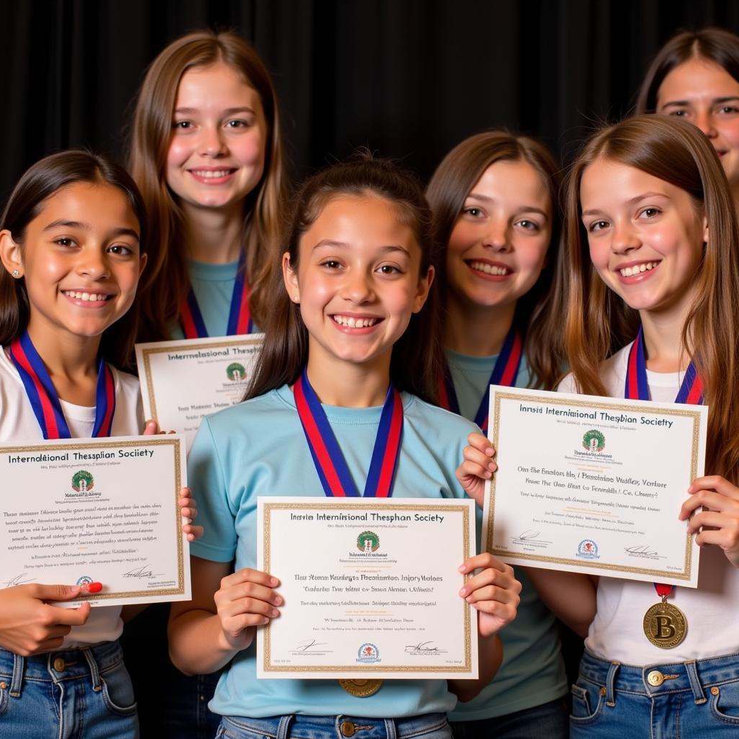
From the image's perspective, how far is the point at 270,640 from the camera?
214 centimetres

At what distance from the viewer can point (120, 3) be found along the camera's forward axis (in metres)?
3.58

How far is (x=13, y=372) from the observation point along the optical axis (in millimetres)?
2623

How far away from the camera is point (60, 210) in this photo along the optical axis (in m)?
2.65

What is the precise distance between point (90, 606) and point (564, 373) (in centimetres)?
158

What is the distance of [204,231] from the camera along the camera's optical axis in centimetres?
329

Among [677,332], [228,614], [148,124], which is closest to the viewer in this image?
[228,614]

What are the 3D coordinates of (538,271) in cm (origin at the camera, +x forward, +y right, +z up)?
(311, 54, 31)

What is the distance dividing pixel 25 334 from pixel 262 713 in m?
1.26

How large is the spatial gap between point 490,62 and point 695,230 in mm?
1483

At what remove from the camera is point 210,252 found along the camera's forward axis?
329 centimetres

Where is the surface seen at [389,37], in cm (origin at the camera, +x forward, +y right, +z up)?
(368, 7, 125)

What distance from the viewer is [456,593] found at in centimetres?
221

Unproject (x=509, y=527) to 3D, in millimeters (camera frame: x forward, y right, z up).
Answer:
(2430, 348, -393)

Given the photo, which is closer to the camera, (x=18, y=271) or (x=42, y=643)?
(x=42, y=643)

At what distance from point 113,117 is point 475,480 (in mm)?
2076

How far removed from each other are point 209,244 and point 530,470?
1445 millimetres

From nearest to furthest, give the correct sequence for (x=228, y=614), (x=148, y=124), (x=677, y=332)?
(x=228, y=614) → (x=677, y=332) → (x=148, y=124)

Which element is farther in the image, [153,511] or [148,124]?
[148,124]

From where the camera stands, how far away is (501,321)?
3.19 m

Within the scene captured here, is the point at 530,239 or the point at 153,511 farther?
the point at 530,239

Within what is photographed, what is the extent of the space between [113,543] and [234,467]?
33 cm

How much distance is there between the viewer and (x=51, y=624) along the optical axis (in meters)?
2.23
